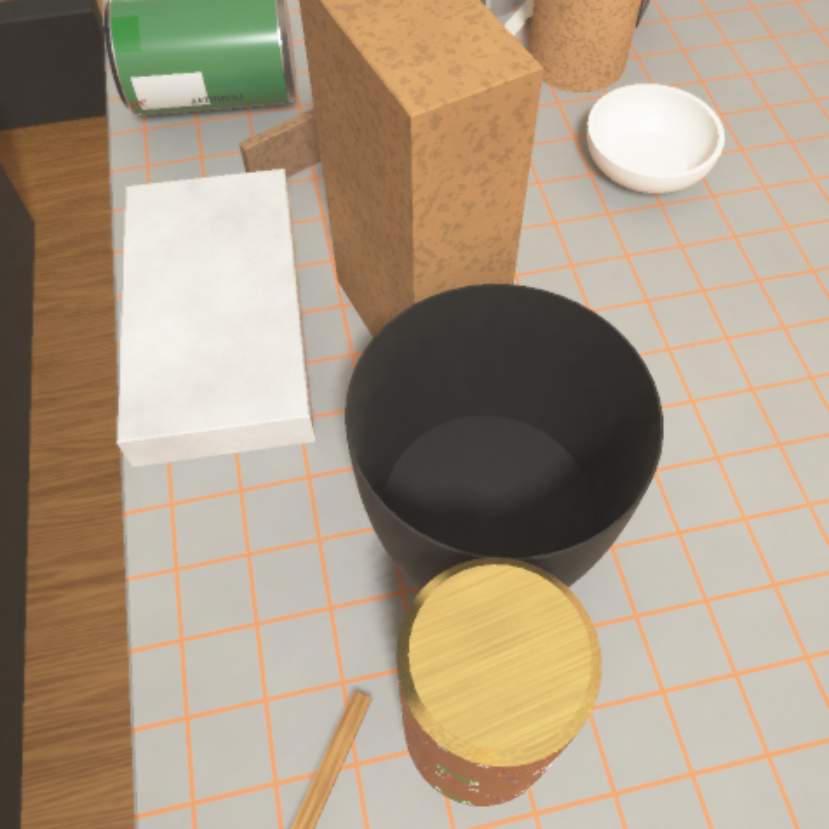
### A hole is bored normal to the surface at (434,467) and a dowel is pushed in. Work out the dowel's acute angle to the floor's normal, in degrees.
0

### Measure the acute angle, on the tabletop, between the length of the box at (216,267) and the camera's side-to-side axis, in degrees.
81

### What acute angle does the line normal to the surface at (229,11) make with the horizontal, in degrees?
72

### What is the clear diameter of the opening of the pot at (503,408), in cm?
12.5

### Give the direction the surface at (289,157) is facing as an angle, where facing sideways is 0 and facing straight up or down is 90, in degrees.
0

